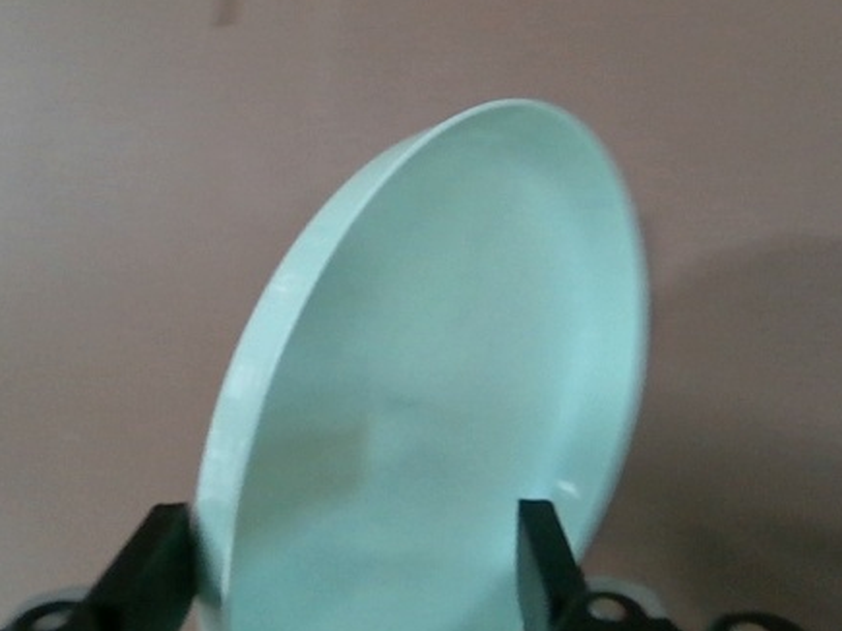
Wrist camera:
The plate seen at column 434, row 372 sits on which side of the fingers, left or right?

right

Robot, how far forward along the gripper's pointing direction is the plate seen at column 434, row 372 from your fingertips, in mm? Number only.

39

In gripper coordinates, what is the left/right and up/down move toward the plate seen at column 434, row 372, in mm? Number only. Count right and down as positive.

[18, -25]

